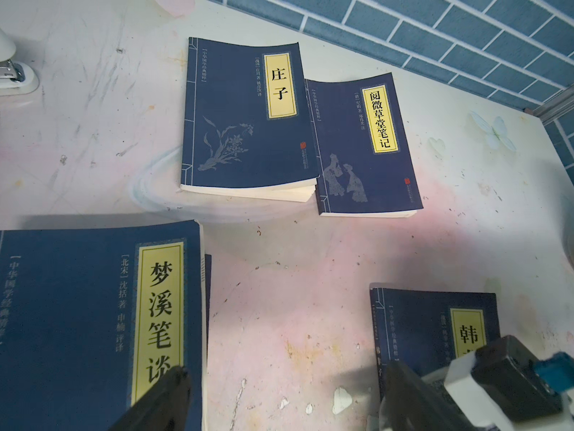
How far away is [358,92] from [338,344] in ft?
0.974

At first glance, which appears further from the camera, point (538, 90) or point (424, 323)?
point (538, 90)

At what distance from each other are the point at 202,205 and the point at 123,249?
7.8cm

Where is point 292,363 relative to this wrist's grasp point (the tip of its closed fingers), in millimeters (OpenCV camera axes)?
(5, 63, 109)

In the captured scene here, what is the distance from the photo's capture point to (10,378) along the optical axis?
124 millimetres

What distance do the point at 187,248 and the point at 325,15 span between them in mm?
411

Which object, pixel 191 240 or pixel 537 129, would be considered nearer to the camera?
pixel 191 240

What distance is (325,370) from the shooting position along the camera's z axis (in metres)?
0.208

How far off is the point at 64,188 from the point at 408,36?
1.724 feet

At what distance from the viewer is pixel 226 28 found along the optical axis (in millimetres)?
327

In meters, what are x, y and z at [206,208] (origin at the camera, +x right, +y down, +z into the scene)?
(-0.076, -0.005, 0.227)

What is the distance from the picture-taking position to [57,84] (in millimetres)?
226

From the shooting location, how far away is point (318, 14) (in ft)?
1.293

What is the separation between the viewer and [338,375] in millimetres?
210

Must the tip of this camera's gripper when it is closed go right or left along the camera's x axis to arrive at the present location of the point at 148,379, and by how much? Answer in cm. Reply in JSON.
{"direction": "left", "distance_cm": 8.2}

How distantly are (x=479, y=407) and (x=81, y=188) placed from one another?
0.315 metres

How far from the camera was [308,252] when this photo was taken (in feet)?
0.805

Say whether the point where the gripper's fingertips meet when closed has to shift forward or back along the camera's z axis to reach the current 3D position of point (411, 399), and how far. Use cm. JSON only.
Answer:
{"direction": "back", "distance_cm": 2.3}

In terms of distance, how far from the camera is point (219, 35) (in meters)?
0.318

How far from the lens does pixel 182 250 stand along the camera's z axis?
0.533 feet

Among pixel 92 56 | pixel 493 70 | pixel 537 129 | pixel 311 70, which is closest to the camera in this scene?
pixel 92 56

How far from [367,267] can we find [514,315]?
0.230 m

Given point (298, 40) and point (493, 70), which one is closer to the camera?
point (298, 40)

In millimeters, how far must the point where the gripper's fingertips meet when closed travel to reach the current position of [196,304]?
82

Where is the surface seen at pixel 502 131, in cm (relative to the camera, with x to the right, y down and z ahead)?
(42.4, -15.2, 48.4)

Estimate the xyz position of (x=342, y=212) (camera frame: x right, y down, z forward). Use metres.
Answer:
(0.061, -0.002, 0.268)

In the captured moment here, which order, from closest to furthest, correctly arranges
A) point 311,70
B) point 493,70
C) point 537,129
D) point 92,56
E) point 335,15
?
1. point 92,56
2. point 311,70
3. point 335,15
4. point 493,70
5. point 537,129
